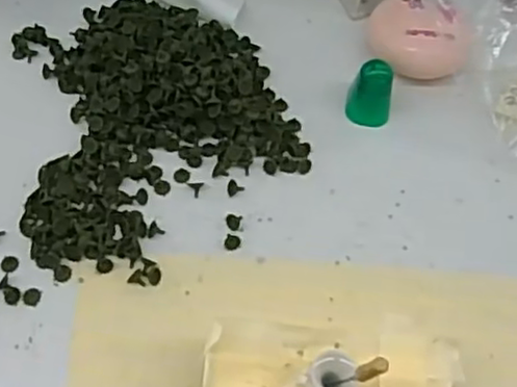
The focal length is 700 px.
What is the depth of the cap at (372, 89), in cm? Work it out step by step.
Edge pixels: (373, 59), (365, 127)
Actual size ≈ 3.1 cm
Size in pixels = √((373 − 365)² + (127 − 59)²) = 68 px
Distance from the camera = focal length × actual size / size in pixels = 700 × 3.1 / 68 = 31.9 cm
